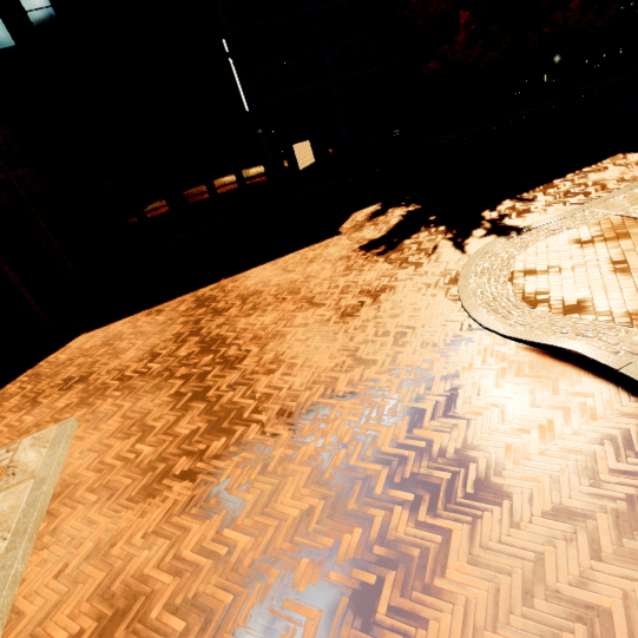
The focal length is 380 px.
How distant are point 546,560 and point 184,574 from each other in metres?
3.50

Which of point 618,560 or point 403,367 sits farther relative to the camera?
point 403,367

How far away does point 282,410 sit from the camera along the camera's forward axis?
5.73 m

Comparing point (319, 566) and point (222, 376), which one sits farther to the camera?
point (222, 376)

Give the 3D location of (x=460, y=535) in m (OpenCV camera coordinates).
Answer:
(1.34, 2.04, 3.53)

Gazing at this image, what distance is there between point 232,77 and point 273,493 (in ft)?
60.4

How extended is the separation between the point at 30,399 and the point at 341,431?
7276 mm

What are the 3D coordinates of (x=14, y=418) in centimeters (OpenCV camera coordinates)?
(-606, 197, 791)

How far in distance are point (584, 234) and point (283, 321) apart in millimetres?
6413

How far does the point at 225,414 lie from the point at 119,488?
1664 mm

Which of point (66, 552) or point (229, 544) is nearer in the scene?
point (229, 544)

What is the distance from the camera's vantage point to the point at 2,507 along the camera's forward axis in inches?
218

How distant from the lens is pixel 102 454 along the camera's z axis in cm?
612

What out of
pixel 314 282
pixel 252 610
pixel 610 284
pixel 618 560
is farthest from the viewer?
pixel 314 282

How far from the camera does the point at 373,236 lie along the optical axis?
10921 millimetres

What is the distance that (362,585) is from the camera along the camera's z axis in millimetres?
3445

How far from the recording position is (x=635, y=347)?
456cm

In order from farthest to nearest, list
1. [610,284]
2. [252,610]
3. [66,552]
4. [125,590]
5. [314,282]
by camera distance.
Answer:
1. [314,282]
2. [610,284]
3. [66,552]
4. [125,590]
5. [252,610]

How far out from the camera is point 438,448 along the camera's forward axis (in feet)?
14.4

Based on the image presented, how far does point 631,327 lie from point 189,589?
242 inches

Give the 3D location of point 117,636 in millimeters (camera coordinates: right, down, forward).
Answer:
(-1906, 3014, 3750)

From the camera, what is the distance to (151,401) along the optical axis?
22.9 ft

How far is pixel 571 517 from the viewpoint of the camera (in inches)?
133
